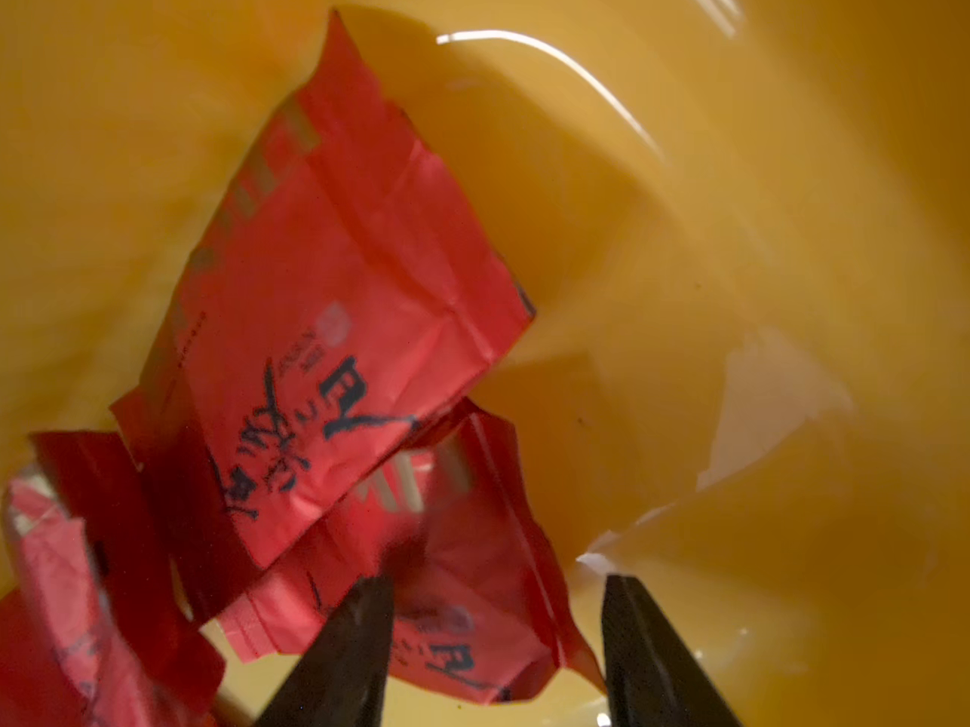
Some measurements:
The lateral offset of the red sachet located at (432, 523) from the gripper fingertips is 1.3 centimetres left.
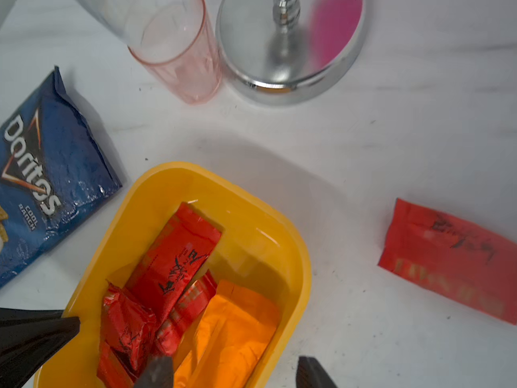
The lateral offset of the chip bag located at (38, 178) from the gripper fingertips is 23.1 centimetres left.
